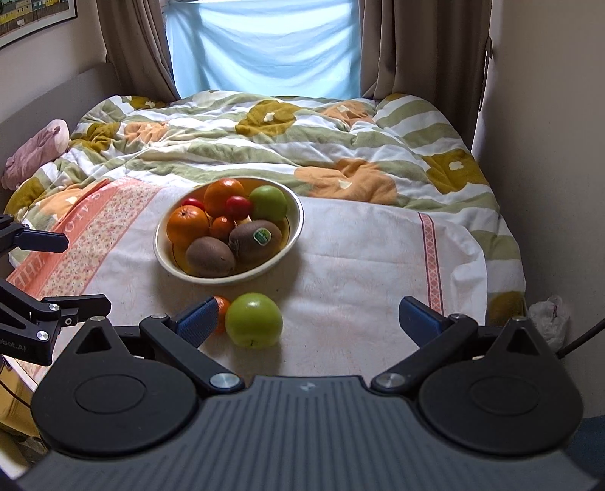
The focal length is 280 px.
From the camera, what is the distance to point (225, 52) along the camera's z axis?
1348 millimetres

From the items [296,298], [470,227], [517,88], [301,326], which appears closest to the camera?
[301,326]

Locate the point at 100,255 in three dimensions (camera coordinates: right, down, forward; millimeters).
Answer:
(-317, 36, 351)

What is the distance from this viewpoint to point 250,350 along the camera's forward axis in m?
0.259

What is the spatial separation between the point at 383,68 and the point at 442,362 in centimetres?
124.7

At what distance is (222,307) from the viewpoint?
264 mm

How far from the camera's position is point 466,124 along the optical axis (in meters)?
1.163

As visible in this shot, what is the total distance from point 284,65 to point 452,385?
5.358 ft

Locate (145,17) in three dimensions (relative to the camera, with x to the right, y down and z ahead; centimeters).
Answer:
(-89.7, -119.8, 103.1)

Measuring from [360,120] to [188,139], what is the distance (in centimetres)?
68.9

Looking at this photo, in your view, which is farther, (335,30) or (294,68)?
(294,68)

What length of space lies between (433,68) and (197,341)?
133.4cm

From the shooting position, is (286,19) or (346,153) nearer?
(346,153)

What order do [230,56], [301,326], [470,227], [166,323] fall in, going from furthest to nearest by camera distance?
1. [230,56]
2. [470,227]
3. [301,326]
4. [166,323]

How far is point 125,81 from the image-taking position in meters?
1.321

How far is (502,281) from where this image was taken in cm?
47.4

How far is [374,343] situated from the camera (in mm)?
261

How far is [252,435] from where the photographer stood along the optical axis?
0.041m

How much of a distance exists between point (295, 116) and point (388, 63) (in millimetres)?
493

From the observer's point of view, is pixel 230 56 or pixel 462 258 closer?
pixel 462 258

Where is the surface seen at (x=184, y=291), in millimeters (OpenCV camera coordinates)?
(-145, 71, 311)

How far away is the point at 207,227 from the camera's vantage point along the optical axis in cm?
34.5

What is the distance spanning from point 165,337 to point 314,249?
0.287 meters
